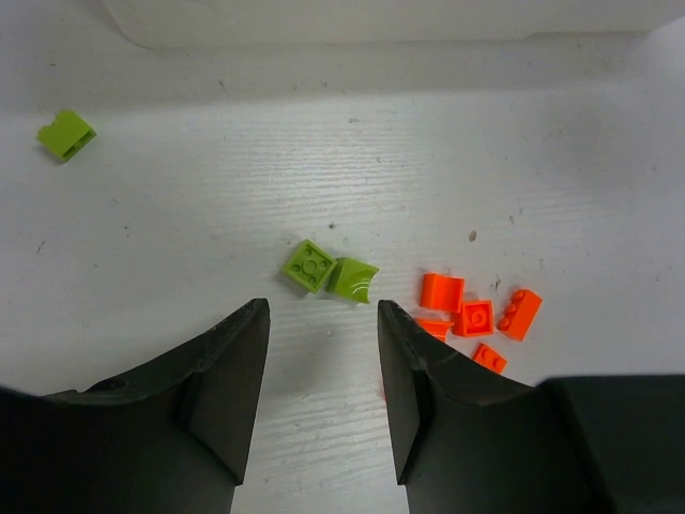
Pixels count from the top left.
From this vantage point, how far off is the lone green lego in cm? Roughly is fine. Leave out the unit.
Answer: 15
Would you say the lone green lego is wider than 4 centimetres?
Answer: No
